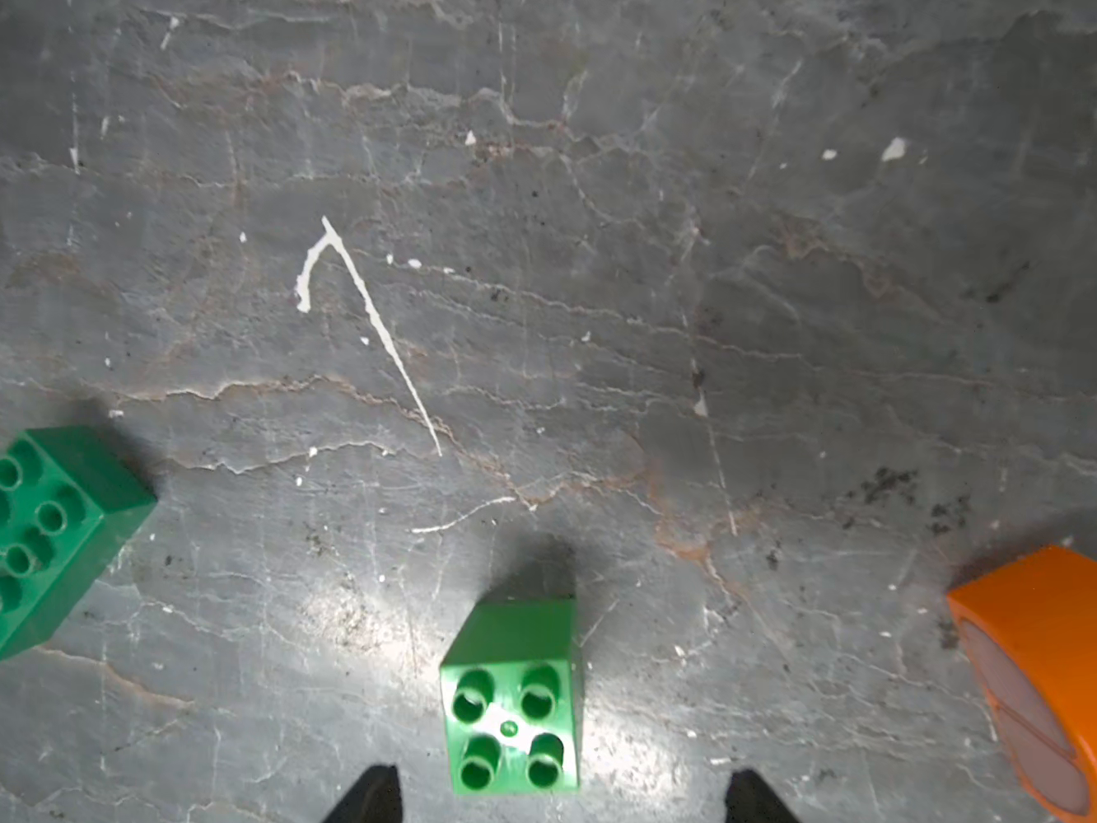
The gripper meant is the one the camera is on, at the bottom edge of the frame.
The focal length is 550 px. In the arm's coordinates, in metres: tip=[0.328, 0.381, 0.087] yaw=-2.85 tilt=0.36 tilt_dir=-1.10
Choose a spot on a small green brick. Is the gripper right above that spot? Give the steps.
Small green brick: pixel (510, 699)
Where the gripper would land: (583, 688)
Error right in the picture ≈ -0.018 m
Error up in the picture ≈ -0.003 m
Picture right, in the arm's axes = (cos(yaw), sin(yaw)) = (cos(-2.85), sin(-2.85)) = (-0.958, -0.287)
Picture up, in the arm's axes = (-sin(yaw), cos(yaw)) = (0.287, -0.958)
Move = error right * picture right + error up * picture up = -0.018 * (-0.958, -0.287) + (-0.003) * (0.287, -0.958) = (0.016, 0.008) m
New position = tip + move = (0.328, 0.381) + (0.016, 0.008) = (0.344, 0.389) m
Distance to move = sqrt(0.016^2 + 0.008^2) = 0.018 m
Lined up (within 0.02 m)? 0.018 < 0.02, so yes
